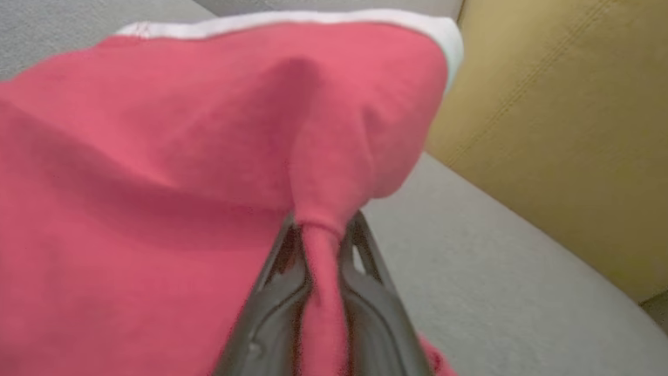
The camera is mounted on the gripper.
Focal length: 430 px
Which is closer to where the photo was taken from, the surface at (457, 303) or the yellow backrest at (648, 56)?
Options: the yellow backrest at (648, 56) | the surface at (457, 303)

the surface at (457, 303)

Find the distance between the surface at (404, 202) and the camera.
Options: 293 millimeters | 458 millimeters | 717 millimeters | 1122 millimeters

293 millimeters

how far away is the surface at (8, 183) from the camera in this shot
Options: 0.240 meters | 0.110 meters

0.110 meters

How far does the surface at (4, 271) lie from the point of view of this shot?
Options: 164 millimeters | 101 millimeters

101 millimeters

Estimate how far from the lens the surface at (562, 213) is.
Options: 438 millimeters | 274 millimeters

438 millimeters

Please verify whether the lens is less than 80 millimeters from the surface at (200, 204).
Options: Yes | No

No

